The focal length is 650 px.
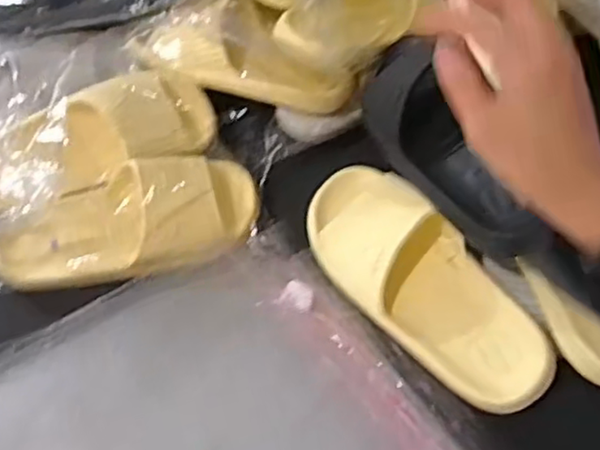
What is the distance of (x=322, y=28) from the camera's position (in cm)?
62.2

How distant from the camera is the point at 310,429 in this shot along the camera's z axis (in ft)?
1.627

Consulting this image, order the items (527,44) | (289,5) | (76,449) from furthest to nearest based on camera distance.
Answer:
(289,5)
(76,449)
(527,44)

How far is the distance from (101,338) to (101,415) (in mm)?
60

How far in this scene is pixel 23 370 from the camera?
19.46 inches

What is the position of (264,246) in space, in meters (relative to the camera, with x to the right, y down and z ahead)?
(-0.033, 0.020, 0.603)

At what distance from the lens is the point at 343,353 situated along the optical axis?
52.6 centimetres

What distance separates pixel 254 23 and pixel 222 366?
36.9 cm

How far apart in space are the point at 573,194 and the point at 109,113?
1.378 feet

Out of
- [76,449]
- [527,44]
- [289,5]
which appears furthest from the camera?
[289,5]

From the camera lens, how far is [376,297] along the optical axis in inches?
21.39

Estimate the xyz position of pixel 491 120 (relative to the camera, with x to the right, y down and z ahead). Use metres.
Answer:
(0.103, -0.056, 0.352)

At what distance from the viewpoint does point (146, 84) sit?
0.626 meters

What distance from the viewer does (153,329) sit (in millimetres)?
519

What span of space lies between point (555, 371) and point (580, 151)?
0.229 metres

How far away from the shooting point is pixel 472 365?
52.4 centimetres

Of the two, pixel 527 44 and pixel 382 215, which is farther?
pixel 382 215

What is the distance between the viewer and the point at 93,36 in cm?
66.0

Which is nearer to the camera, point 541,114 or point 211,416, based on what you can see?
point 541,114

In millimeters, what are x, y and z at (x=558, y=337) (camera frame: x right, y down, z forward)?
(197, 85, 498)

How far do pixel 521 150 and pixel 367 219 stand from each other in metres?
0.226

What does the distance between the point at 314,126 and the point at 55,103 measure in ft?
0.827
